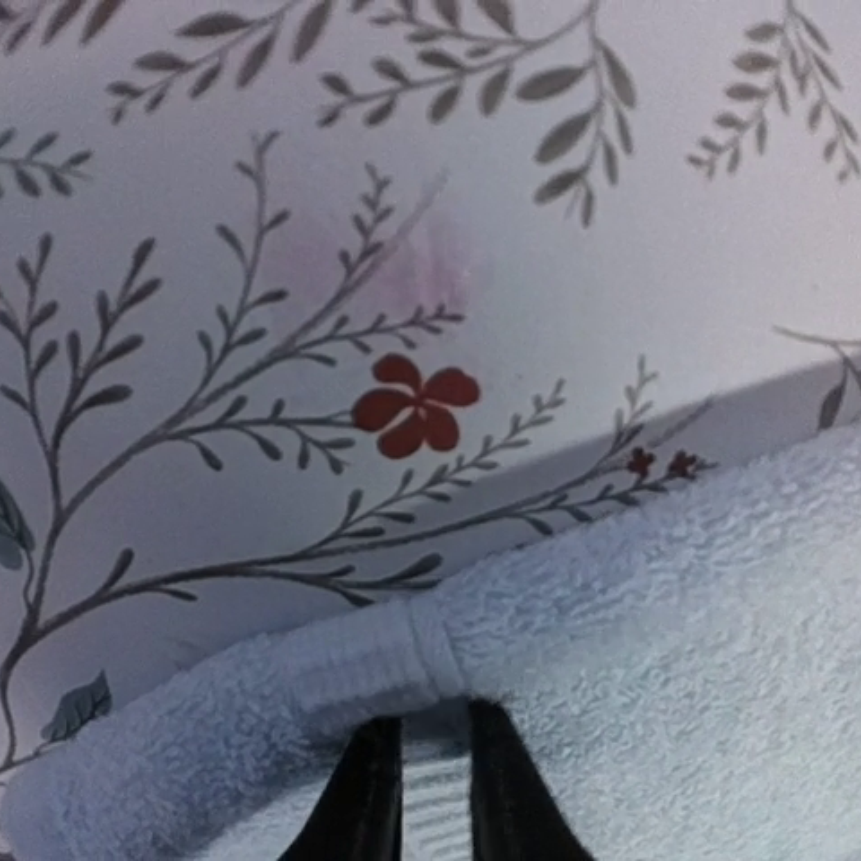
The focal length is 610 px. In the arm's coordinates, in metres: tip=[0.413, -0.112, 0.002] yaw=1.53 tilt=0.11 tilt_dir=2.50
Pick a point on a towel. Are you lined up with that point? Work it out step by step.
Towel: at (752, 668)
Spot straight below the gripper: (436, 731)
Offset right in the picture ≈ 0.054 m
Offset up in the picture ≈ 0.011 m
Picture right, in the arm's axes = (cos(yaw), sin(yaw)) = (cos(1.53), sin(1.53)) = (0.041, 0.999)
Picture up, in the arm's axes = (-sin(yaw), cos(yaw)) = (-0.999, 0.041)
Move = offset right * picture right + offset up * picture up = 0.054 * (0.041, 0.999) + 0.011 * (-0.999, 0.041) = (-0.009, 0.054) m
New position = tip + move = (0.413, -0.112) + (-0.009, 0.054) = (0.404, -0.058) m
Distance to move = sqrt((-0.009)^2 + 0.054^2) = 0.055 m
Lined up (within 0.02 m)? 0.055 >= 0.02, so no
